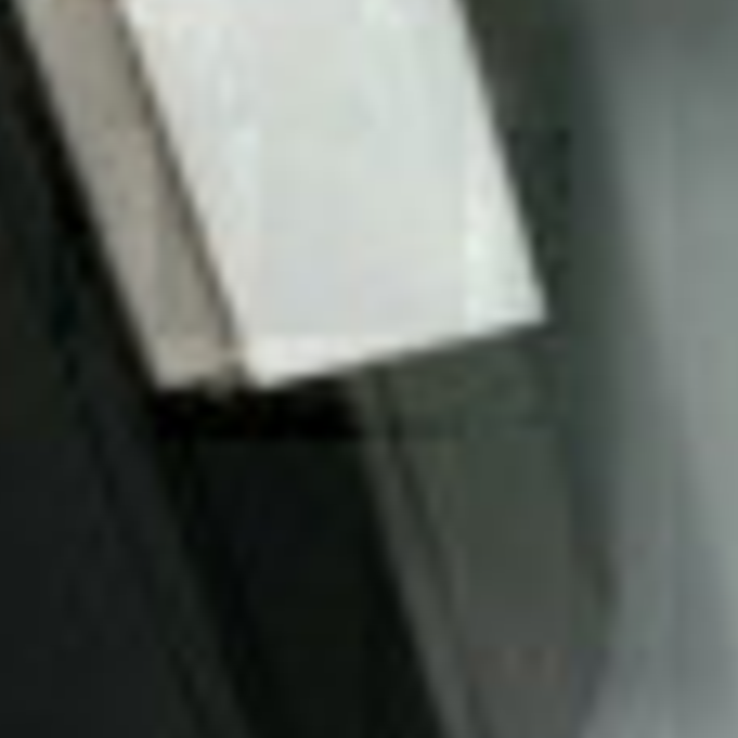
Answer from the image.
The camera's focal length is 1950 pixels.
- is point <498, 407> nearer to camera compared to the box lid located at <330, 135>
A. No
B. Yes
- A.
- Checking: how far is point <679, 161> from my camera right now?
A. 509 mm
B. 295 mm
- B.
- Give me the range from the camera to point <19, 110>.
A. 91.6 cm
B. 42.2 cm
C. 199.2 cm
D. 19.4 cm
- D.
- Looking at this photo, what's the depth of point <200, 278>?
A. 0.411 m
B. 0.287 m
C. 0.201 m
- C.
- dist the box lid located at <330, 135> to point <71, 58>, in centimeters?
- 2.6 cm.
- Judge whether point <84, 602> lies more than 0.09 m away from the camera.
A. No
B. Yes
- B.
